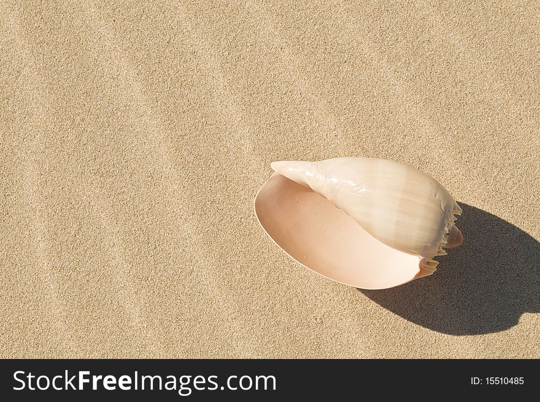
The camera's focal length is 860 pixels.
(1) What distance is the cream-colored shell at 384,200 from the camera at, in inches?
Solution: It's roughly 32 inches from the lens.
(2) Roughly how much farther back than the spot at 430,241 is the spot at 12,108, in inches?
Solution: That's about 5 inches.
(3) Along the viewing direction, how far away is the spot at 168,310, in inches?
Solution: 36 inches, roughly.
